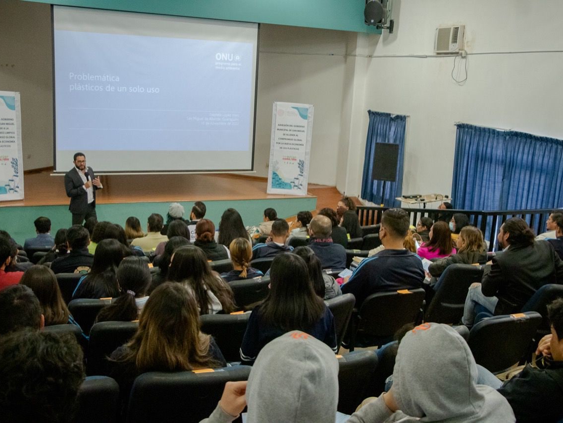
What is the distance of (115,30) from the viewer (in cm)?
834

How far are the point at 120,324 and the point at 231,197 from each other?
6.55m

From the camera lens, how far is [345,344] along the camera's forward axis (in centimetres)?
378

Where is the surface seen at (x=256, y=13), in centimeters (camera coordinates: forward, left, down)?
(929, 41, -325)

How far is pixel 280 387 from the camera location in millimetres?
1216

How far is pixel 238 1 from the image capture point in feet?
29.9

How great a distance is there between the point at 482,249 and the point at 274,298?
2.31 metres

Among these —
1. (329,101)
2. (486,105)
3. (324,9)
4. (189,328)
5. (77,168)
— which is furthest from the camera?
(329,101)

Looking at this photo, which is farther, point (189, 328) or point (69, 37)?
point (69, 37)

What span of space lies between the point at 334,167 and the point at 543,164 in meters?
5.46

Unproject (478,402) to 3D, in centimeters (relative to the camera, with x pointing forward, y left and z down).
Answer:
(149, -52, 50)

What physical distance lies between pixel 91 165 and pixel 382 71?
5632 mm

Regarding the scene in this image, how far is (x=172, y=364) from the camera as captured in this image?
2070 mm

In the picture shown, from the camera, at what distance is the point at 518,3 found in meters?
7.81

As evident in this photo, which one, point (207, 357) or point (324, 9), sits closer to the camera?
point (207, 357)

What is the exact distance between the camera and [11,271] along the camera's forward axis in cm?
373

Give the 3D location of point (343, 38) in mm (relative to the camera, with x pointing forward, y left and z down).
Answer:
(11563, -1272, -3515)

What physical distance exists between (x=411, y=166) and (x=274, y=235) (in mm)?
6365

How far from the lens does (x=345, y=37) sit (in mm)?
11556

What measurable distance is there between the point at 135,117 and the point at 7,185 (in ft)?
6.90

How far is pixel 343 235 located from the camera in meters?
5.30

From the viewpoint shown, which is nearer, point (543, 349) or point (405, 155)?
point (543, 349)

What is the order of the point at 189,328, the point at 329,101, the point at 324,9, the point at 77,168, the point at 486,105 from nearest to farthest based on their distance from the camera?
the point at 189,328 < the point at 77,168 < the point at 486,105 < the point at 324,9 < the point at 329,101
